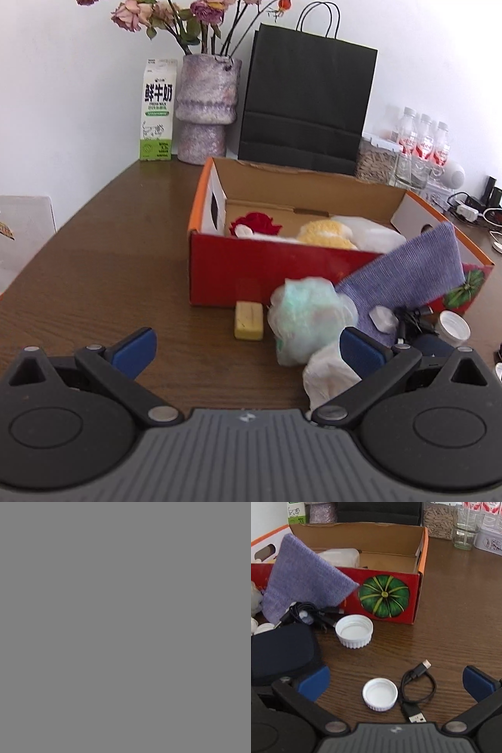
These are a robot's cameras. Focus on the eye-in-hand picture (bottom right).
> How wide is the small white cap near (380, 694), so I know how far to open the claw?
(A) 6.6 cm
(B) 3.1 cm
(B)
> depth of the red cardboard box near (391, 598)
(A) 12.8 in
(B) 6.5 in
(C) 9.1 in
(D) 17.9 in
(C)
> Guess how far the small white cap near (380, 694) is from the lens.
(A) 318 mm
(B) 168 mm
(B)
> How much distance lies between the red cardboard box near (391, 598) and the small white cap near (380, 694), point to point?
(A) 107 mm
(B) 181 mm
(A)
